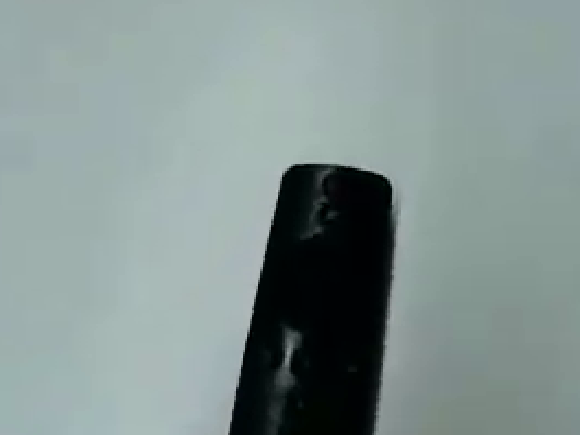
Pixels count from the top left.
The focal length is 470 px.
Operator: The point at column 436, row 119 is how far from the camera?
(a) 18.4cm
(b) 11.1cm
Robot: a
Operator: Looking at this photo, what's the depth of the point at column 434, row 182?
(a) 4.4cm
(b) 2.3cm
(c) 8.6cm
(d) 16.9cm
Robot: d
Operator: Is the point at column 189, row 287 nearer the camera than the point at column 237, row 407, or is it the reverse?
(a) the point at column 237, row 407
(b) the point at column 189, row 287
Robot: a
